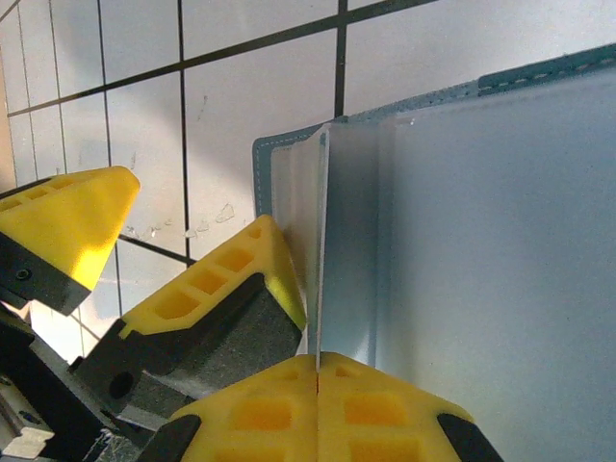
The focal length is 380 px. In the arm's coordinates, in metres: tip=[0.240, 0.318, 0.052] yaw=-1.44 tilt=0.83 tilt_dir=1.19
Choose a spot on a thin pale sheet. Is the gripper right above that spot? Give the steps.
Thin pale sheet: pixel (320, 242)
Spot straight below the gripper: (392, 336)
Error right in the image ≈ -0.007 m
Error up in the image ≈ 0.032 m
Image right, in the arm's axes = (cos(yaw), sin(yaw)) = (cos(-1.44), sin(-1.44)) = (0.130, -0.991)
Image up, in the arm's axes = (-sin(yaw), cos(yaw)) = (0.991, 0.130)
Move = error right × image right + error up × image up = -0.007 × (0.130, -0.991) + 0.032 × (0.991, 0.130) = (0.031, 0.011) m
New position = tip + move = (0.240, 0.318) + (0.031, 0.011) = (0.271, 0.329) m
Distance to move = √(0.031² + 0.011²) = 0.033 m
Lined up (within 0.02 m)? 0.033 ≥ 0.02, so no
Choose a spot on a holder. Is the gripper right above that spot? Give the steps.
Holder: pixel (481, 192)
Spot straight below the gripper: (392, 336)
Error right in the image ≈ 0.026 m
Error up in the image ≈ 0.044 m
Image right, in the arm's axes = (cos(yaw), sin(yaw)) = (cos(-1.44), sin(-1.44)) = (0.130, -0.991)
Image up, in the arm's axes = (-sin(yaw), cos(yaw)) = (0.991, 0.130)
Move = error right × image right + error up × image up = 0.026 × (0.130, -0.991) + 0.044 × (0.991, 0.130) = (0.047, -0.020) m
New position = tip + move = (0.240, 0.318) + (0.047, -0.020) = (0.287, 0.298) m
Distance to move = √(0.047² + (-0.020)²) = 0.051 m
Lined up (within 0.02 m)? 0.051 ≥ 0.02, so no
